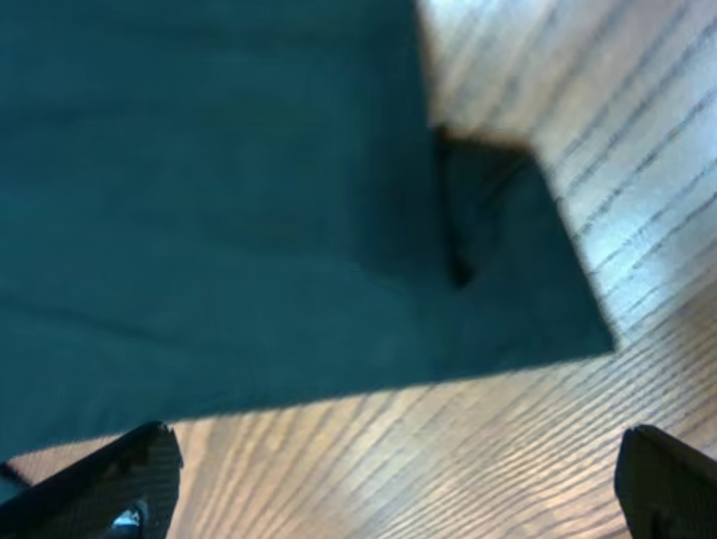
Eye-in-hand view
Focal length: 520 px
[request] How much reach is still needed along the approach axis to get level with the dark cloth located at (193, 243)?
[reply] 10.6 cm
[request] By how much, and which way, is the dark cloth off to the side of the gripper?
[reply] left by 7.6 cm
